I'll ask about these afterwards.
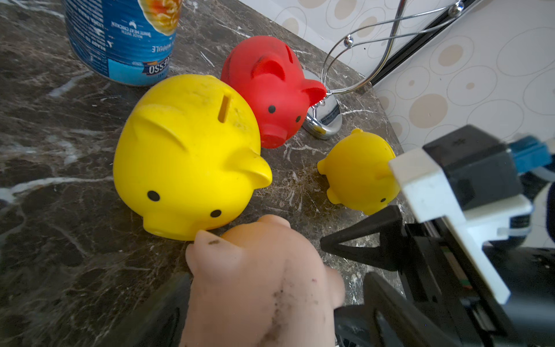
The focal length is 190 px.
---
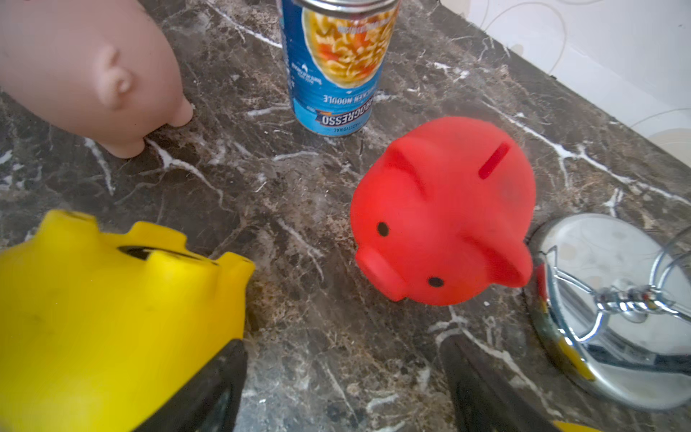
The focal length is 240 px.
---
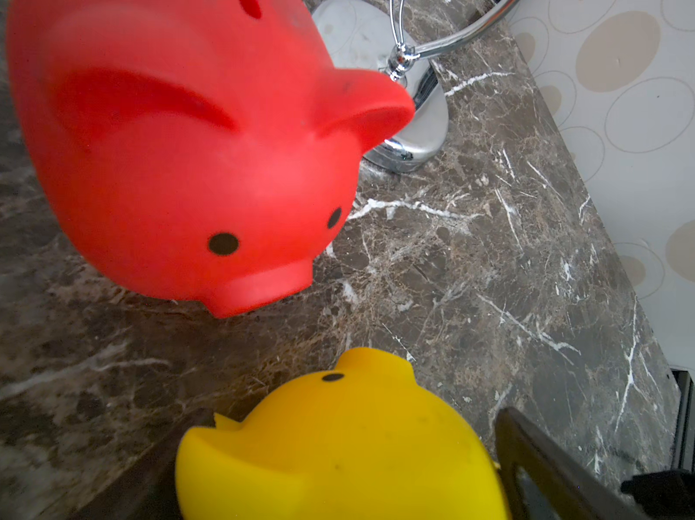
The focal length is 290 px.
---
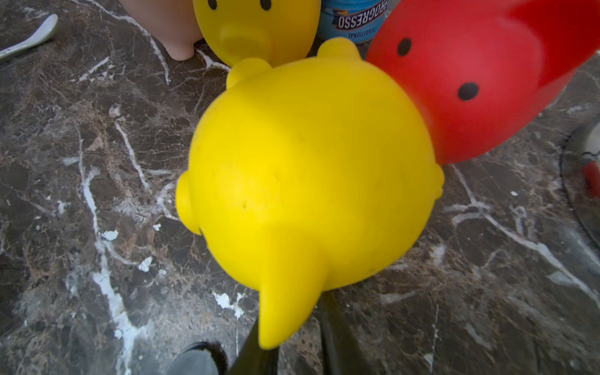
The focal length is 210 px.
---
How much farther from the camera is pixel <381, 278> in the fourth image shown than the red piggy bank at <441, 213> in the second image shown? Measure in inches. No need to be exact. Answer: 1 in
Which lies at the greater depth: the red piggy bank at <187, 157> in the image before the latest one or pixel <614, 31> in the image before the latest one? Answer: Pixel <614, 31> in the image before the latest one
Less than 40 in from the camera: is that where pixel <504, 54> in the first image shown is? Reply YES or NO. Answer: YES
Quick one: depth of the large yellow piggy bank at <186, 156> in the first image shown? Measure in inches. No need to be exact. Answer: 4 in
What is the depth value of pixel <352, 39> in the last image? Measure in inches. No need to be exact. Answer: 9 in
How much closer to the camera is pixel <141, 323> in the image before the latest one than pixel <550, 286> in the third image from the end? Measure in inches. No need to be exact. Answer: 3 in
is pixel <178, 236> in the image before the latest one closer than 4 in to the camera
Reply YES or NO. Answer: YES
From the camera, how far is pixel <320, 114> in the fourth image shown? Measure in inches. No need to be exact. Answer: 3 in
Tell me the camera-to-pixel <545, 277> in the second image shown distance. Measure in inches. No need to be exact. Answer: 8 in
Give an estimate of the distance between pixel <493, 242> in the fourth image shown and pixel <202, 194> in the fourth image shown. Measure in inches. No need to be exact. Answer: 7 in
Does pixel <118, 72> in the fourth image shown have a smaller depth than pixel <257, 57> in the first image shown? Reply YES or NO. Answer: NO
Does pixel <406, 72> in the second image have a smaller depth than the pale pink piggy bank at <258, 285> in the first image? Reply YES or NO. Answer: NO
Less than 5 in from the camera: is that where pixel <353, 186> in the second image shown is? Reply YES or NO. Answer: NO
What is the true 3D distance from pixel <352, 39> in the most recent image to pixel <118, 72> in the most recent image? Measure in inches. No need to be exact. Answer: 10 in
